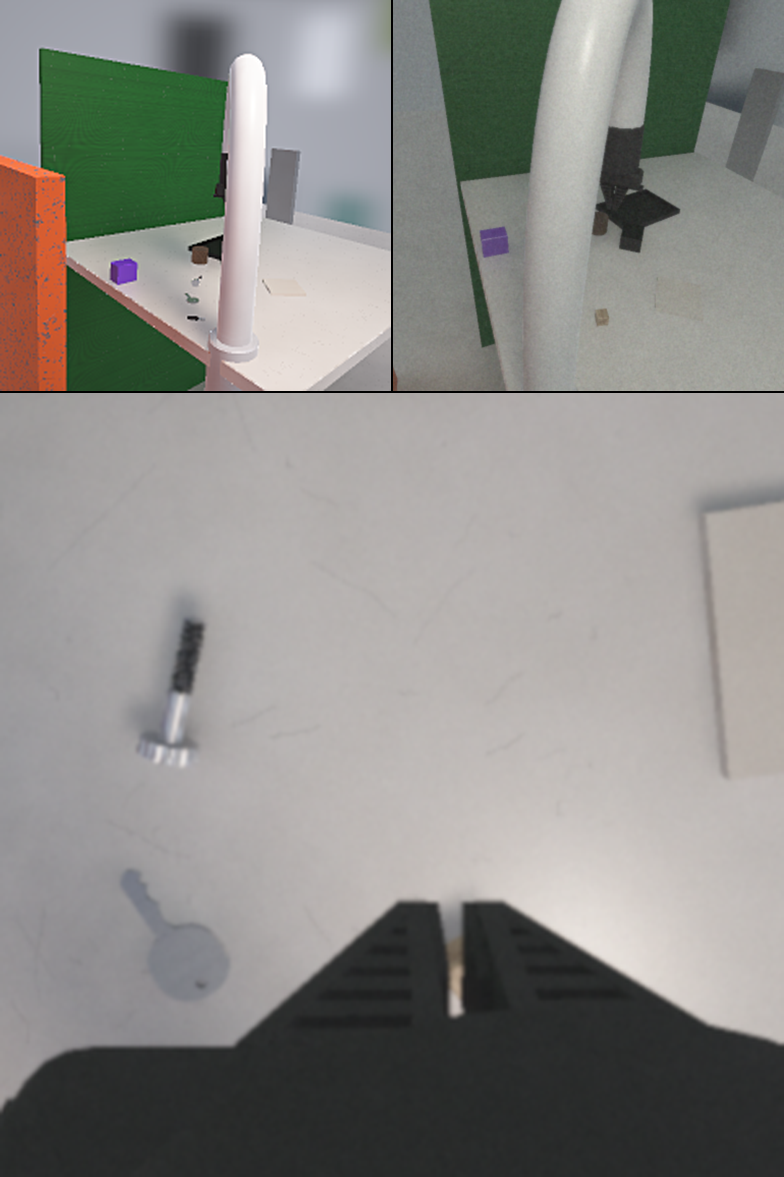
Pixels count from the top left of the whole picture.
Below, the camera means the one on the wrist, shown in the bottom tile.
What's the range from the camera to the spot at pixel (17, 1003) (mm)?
The spot at pixel (17, 1003) sits about 336 millimetres away.
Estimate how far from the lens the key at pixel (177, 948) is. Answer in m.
Roughly 0.329 metres.
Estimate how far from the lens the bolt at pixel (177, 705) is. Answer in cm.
About 29.6 centimetres.
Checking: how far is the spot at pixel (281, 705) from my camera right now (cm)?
It's roughly 31.0 centimetres from the lens.
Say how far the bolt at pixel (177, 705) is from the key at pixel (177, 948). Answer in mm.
Best guess: 87 millimetres.
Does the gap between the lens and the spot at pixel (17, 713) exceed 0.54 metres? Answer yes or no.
no
